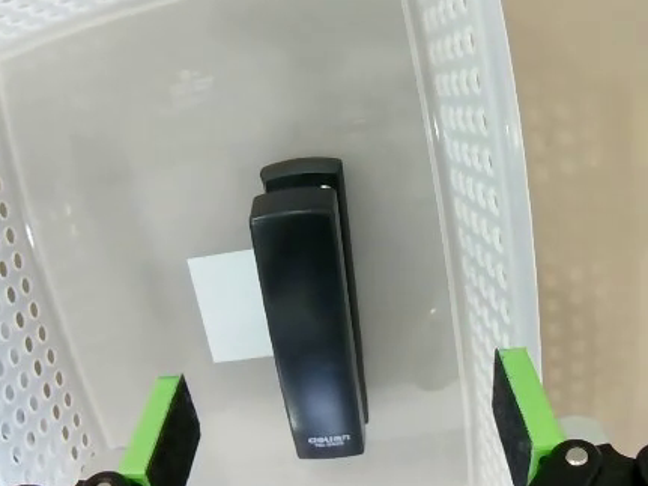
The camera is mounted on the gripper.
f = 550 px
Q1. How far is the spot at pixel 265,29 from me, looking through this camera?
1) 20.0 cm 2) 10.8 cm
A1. 1

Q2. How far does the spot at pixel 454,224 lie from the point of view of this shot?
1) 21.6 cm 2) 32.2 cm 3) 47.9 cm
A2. 1

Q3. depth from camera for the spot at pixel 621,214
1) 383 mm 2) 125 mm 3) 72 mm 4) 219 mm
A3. 4

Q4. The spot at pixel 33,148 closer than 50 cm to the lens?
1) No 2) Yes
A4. 2

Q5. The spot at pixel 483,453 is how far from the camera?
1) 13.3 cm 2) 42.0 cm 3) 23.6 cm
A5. 3

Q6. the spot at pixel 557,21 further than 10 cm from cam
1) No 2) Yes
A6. 2

